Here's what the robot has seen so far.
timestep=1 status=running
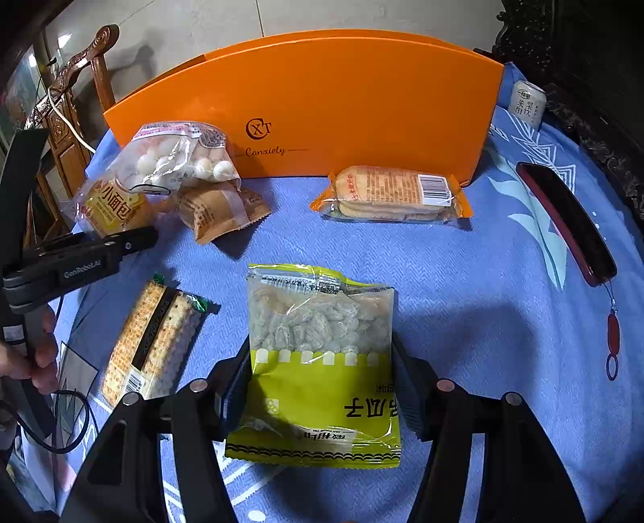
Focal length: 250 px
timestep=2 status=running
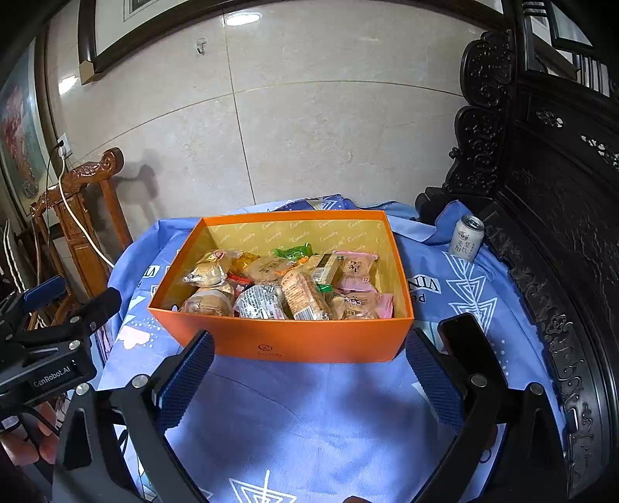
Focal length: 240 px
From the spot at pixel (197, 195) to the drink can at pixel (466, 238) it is 64.4 cm.
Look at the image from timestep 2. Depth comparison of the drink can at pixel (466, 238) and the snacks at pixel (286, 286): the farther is the drink can.
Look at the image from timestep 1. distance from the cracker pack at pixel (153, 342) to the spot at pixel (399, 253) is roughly 16.1 cm
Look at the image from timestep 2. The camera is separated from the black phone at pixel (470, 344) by 30.3 cm.
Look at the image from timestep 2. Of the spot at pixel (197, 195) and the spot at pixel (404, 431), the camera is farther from the spot at pixel (197, 195).
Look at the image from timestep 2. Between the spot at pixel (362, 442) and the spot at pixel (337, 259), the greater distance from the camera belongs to the spot at pixel (337, 259).
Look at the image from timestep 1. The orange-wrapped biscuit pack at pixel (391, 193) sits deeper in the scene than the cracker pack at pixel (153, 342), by 3.8 cm.
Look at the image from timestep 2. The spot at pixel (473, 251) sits 41.1 cm from the camera.
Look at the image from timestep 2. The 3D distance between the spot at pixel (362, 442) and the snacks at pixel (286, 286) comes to 23.1 cm.
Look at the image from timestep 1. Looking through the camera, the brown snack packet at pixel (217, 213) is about 14.8 cm away.
